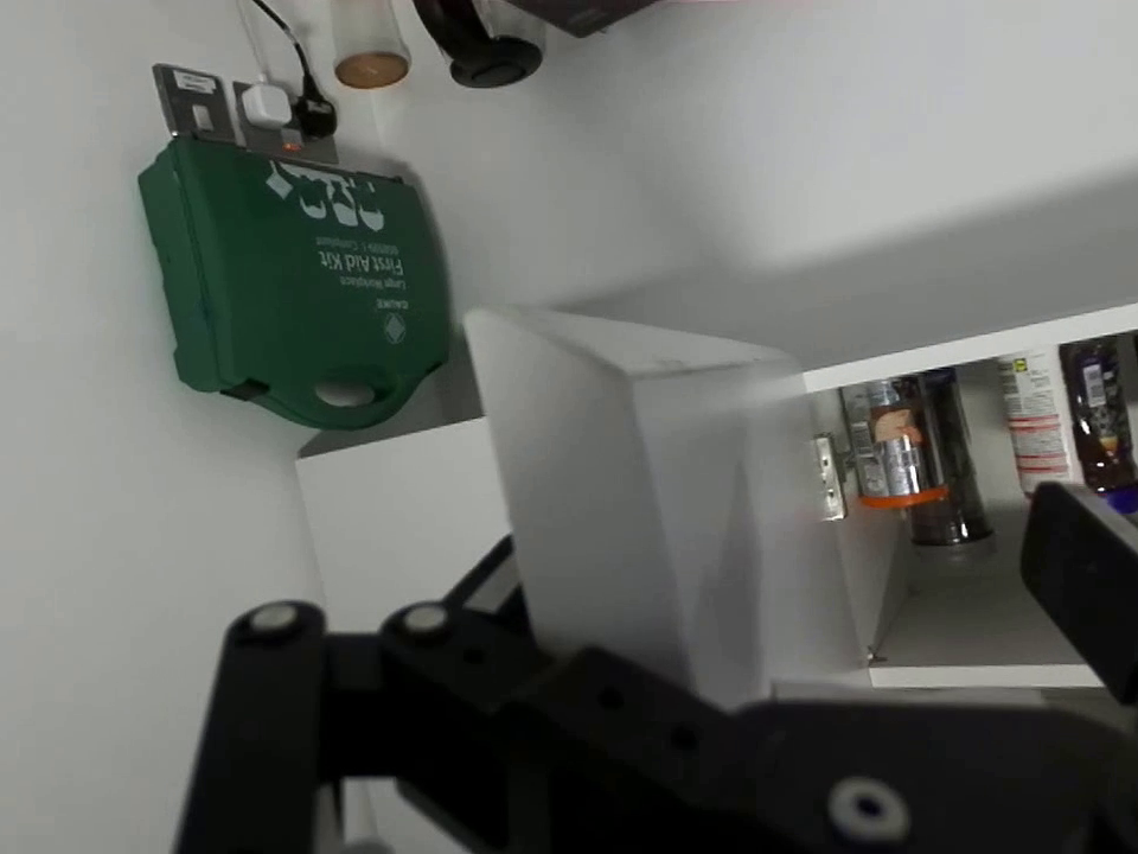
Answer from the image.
In the real world, how wide is the green first-aid kit located at 304,284 in inches? Answer: 14.1 inches
